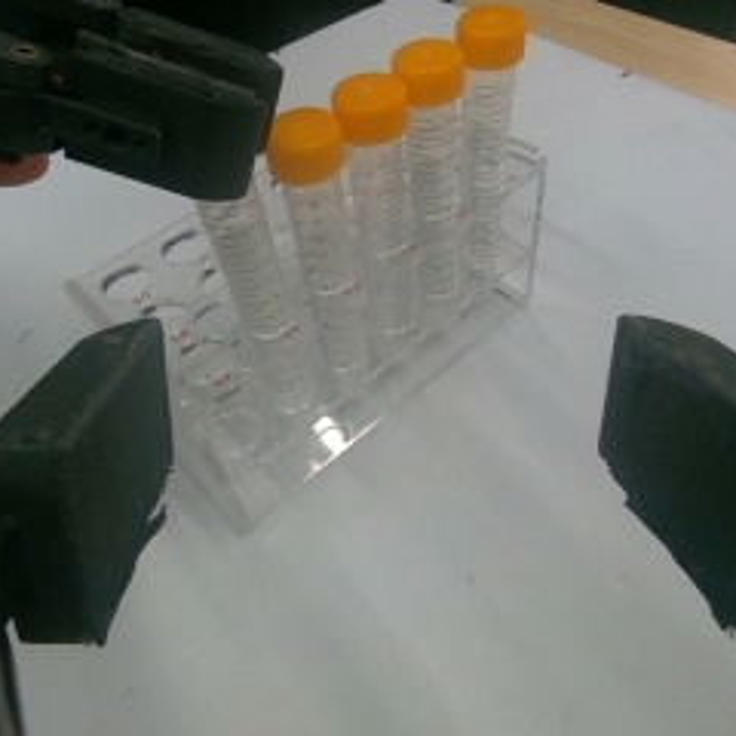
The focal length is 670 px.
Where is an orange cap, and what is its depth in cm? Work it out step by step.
Location: (427, 59)
Opposite edges: (397, 73), (461, 73)
Span in the image = 461 − 397 = 64 px
True span ≈ 1.8 cm
Depth = focal length × true span / span in the image = 670 × 1.8 / 64 = 18.8 cm
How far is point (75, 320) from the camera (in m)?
0.318
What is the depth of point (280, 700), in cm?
19.8
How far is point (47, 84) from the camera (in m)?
0.131
